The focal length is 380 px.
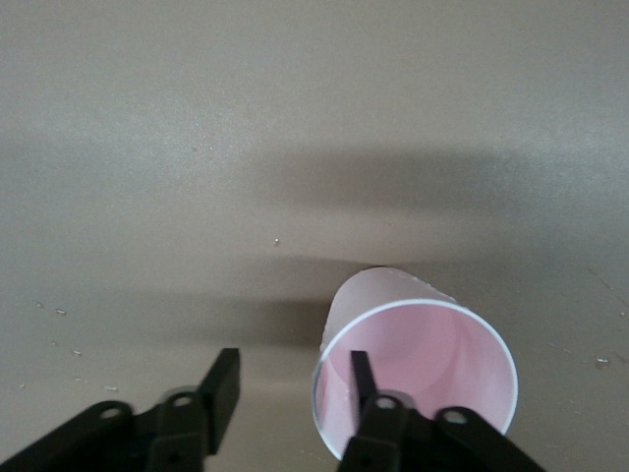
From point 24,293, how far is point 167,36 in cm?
16.5

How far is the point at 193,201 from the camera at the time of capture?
0.678ft

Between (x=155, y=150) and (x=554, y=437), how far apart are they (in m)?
0.293

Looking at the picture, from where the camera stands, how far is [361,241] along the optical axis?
0.695 ft

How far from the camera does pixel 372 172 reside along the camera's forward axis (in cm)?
20.4

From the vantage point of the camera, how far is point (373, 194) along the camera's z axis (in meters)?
0.206

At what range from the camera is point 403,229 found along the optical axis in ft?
0.690

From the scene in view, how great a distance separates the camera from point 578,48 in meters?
0.192

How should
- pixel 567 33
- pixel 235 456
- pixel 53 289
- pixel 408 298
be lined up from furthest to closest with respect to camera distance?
1. pixel 235 456
2. pixel 53 289
3. pixel 567 33
4. pixel 408 298

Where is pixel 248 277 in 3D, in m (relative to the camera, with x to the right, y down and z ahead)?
(-0.039, 0.021, 0.216)

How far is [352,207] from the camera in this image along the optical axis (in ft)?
0.682

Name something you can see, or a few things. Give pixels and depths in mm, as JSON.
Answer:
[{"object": "cup", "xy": [423, 344], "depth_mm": 220}]

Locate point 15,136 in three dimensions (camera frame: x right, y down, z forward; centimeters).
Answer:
(-16.0, -5.5, 20.0)

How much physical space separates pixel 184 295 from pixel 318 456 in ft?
0.435

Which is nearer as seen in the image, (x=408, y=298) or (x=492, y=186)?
(x=408, y=298)

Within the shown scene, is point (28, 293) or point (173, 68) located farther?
point (28, 293)

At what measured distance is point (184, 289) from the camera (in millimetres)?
217

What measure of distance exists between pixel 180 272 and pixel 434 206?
0.146 meters
